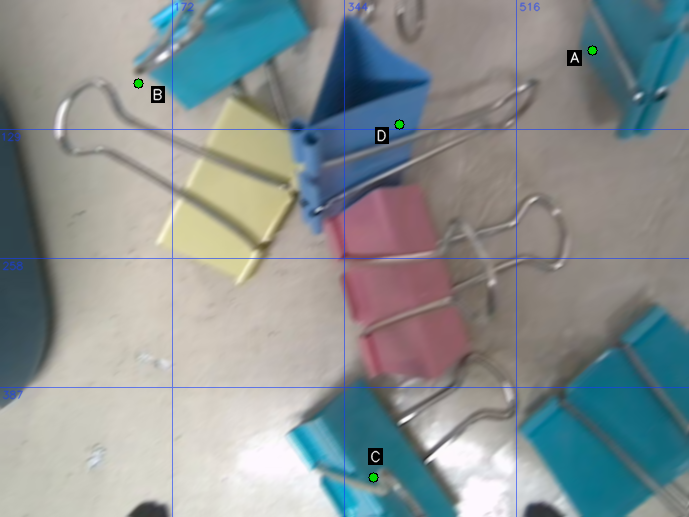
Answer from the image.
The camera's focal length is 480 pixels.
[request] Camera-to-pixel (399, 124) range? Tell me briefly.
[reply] About 4.7 inches from the camera.
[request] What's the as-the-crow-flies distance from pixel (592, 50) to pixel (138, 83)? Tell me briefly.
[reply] About 6.1 inches, straight-line.
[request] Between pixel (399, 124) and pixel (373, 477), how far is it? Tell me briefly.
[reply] roughly 3.7 inches
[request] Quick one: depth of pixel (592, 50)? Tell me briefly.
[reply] Depth: 5.2 inches.
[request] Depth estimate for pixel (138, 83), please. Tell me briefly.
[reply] 7.2 inches from the camera.
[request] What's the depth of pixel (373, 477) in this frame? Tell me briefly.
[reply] Depth: 5.5 inches.
